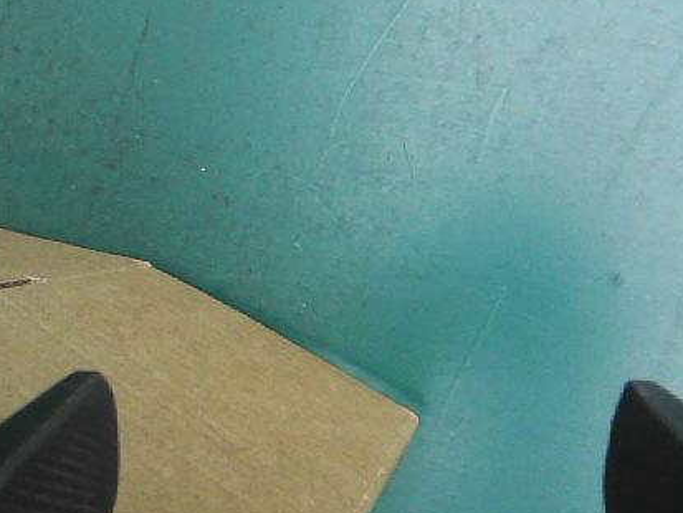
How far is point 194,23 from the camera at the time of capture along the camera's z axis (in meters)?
0.274

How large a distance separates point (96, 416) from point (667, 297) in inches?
7.47

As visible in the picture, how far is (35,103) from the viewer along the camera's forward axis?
0.289 metres

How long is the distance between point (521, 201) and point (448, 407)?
0.071 m

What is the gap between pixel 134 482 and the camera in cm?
15.3

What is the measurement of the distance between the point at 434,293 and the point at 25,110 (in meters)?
0.157

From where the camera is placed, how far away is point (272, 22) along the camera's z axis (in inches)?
10.56

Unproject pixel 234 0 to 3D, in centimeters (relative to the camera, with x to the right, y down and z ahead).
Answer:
(-3.6, -8.5, 27.0)

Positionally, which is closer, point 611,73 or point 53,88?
point 611,73

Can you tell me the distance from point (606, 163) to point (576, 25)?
1.70 inches

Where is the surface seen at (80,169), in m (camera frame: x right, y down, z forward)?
(-0.091, -0.030, 0.287)

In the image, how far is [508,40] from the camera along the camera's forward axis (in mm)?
253

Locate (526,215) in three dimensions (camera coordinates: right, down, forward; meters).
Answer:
(0.058, -0.013, 0.256)

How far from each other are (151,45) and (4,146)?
6.5 centimetres

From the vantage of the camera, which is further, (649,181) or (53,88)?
(53,88)

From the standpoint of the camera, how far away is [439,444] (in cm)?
26.8

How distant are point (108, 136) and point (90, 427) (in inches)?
7.47

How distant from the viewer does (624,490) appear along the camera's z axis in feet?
0.379

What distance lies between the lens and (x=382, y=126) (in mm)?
263

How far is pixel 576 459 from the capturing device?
0.259 metres
